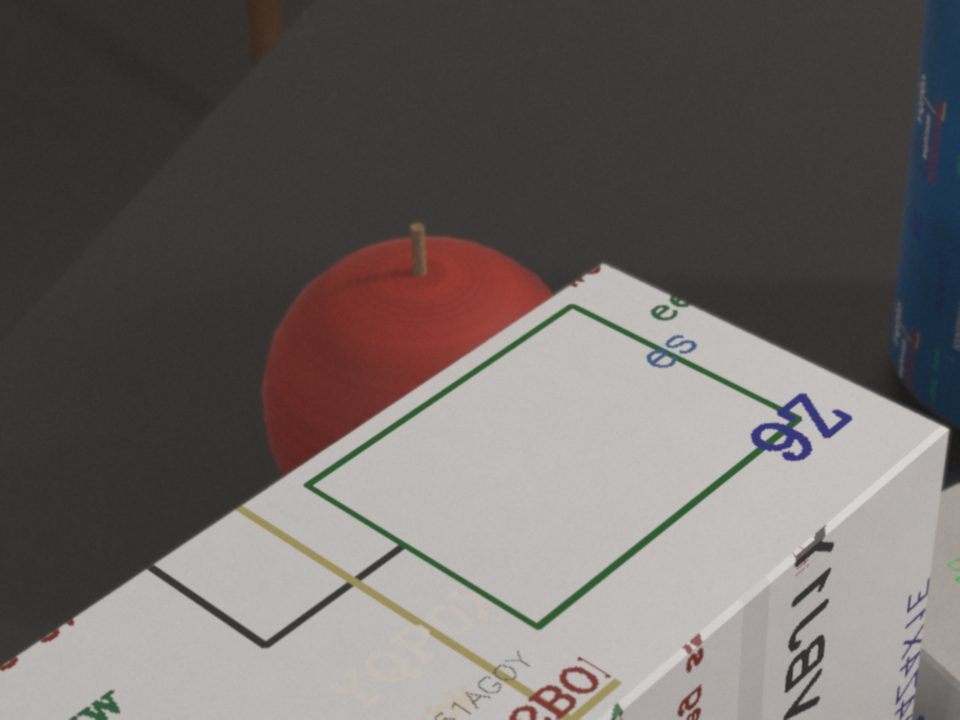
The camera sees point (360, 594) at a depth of 275 mm.
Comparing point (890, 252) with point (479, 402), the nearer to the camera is point (479, 402).
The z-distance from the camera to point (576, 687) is 261 mm.
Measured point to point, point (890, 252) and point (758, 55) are 97 mm apart.
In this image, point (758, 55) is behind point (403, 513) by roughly 294 mm.
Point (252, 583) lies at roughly 277 mm from the camera.
